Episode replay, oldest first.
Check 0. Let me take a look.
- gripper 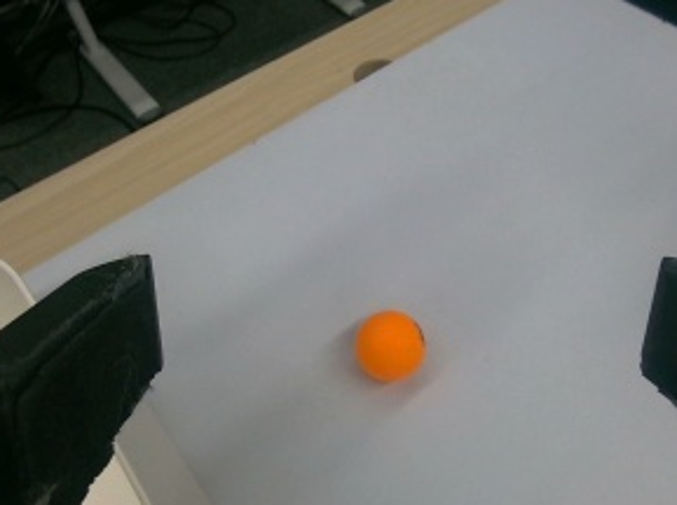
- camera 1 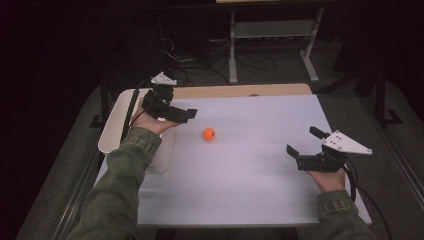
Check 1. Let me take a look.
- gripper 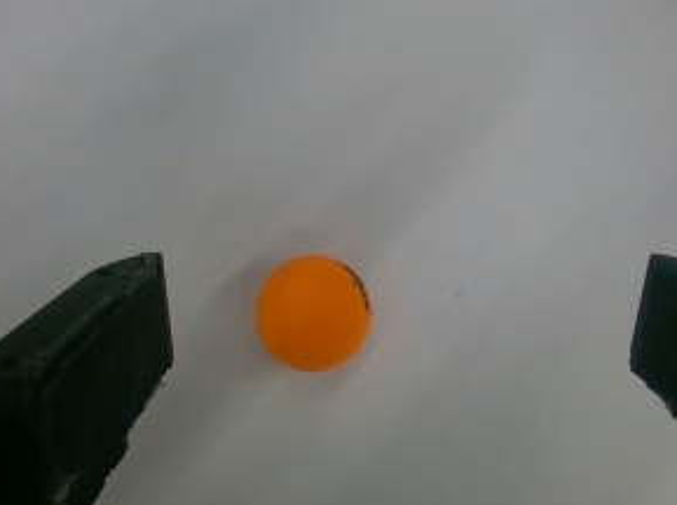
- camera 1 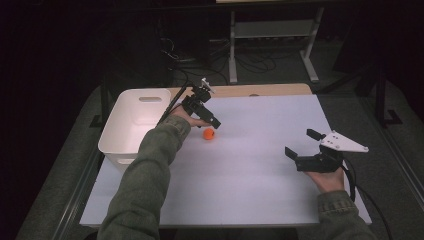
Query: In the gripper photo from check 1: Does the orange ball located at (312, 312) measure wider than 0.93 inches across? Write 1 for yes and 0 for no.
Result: 1
